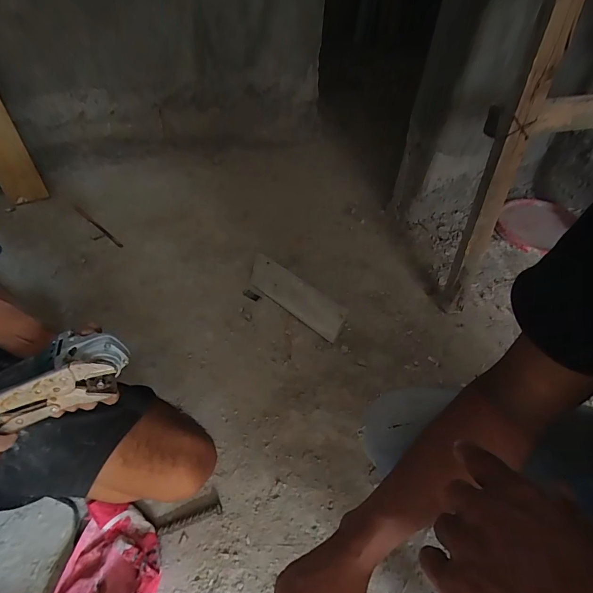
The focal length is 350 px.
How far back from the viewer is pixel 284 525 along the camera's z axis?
2.051 feet

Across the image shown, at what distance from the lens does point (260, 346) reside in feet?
2.954

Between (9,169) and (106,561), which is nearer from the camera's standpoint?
(106,561)

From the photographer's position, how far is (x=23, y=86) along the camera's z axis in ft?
3.994

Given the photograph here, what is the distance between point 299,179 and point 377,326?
27.45 inches

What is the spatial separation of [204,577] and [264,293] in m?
0.651

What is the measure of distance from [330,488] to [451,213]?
43.32 inches

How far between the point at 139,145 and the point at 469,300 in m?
1.409

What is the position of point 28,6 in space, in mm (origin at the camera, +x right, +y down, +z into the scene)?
(-864, -933, 1130)

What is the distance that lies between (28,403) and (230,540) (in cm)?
41.6

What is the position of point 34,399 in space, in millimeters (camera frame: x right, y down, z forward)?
(-289, 114, 387)

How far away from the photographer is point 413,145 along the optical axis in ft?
3.603

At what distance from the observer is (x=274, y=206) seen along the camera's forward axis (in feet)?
4.641

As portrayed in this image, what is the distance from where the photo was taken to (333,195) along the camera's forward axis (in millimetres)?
1441

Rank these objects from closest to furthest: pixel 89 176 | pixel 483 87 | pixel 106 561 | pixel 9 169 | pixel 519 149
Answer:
pixel 106 561
pixel 519 149
pixel 483 87
pixel 9 169
pixel 89 176

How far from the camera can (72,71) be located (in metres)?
1.325

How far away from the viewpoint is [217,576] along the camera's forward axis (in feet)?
1.874

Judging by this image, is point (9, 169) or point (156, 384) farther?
point (9, 169)

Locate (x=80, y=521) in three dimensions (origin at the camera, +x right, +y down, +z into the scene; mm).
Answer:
(-377, 392, 612)

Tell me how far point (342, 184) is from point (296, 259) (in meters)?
0.525

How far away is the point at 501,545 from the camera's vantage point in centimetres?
16.8

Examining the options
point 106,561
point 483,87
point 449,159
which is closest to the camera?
point 106,561

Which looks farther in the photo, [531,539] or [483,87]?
[483,87]
